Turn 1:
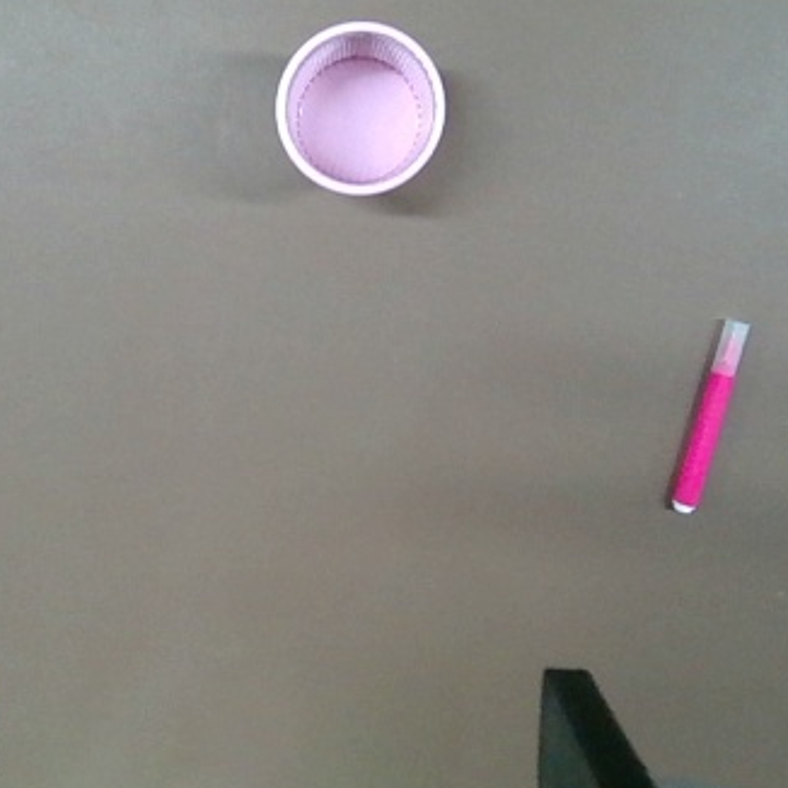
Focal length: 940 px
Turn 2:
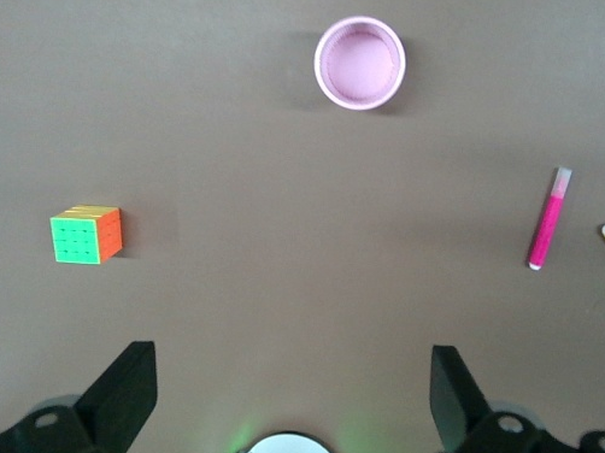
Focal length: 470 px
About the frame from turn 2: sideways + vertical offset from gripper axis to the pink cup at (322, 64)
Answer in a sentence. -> You'd go 9 mm right and 172 mm up.
